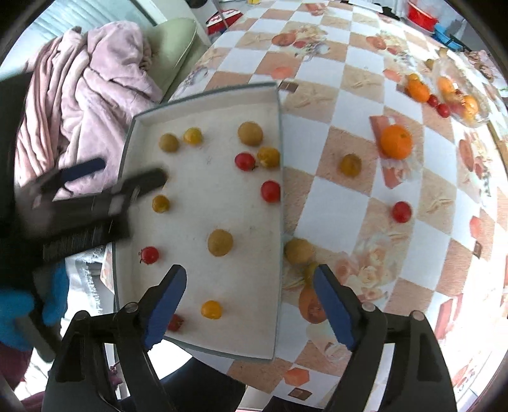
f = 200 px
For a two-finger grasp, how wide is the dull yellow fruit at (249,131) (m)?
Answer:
That'd be about 0.026 m.
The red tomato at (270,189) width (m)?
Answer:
That'd be about 0.018 m.
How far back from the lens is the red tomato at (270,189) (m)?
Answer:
Estimated at 0.179 m.
